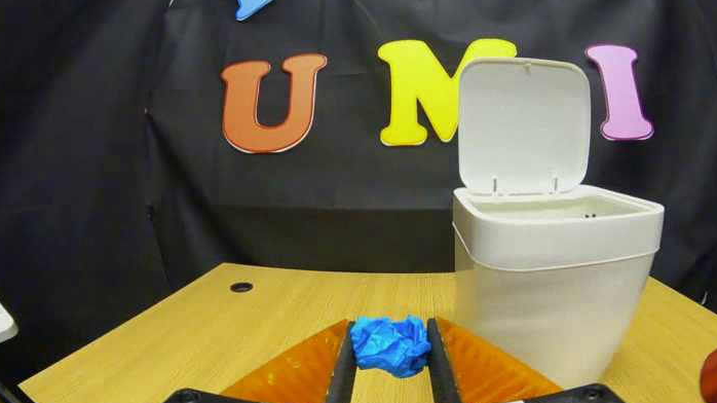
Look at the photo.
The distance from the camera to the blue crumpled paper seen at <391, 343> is 130 millimetres.
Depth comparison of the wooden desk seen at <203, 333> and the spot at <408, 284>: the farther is the spot at <408, 284>.
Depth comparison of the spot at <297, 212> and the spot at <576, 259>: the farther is the spot at <297, 212>.
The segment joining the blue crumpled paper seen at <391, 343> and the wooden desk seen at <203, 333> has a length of 422 millimetres.
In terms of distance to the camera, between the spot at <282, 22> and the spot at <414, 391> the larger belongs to the spot at <282, 22>.
